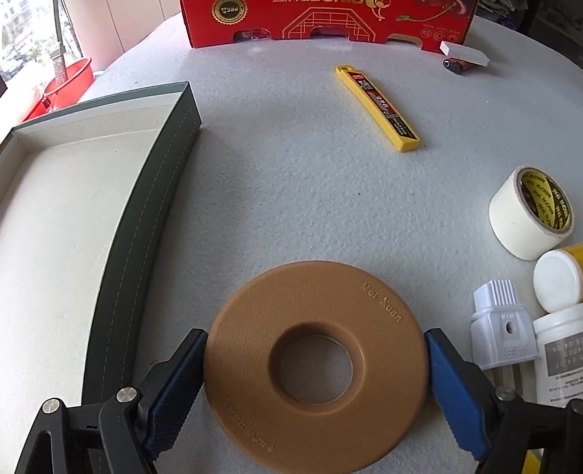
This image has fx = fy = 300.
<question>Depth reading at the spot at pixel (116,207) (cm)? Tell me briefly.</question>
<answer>About 15.4cm.</answer>
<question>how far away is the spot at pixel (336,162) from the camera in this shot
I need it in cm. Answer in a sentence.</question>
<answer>That's 16.6cm.</answer>
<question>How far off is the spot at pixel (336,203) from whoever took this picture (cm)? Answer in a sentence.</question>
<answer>The spot at pixel (336,203) sits about 15.3cm away.</answer>
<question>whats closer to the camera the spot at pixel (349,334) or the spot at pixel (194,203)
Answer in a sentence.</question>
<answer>That's the spot at pixel (349,334).</answer>
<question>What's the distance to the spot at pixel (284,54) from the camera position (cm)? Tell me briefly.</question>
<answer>Looks like 23.7cm.</answer>
